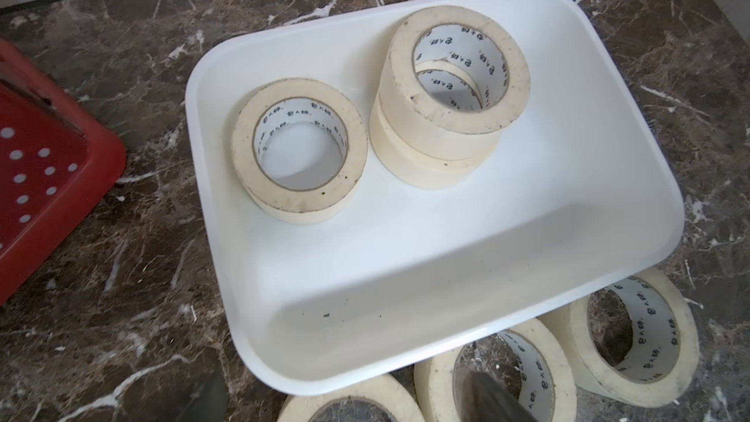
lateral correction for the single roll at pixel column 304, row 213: left
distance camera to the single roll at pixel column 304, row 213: 23.5 centimetres
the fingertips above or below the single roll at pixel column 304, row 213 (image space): below
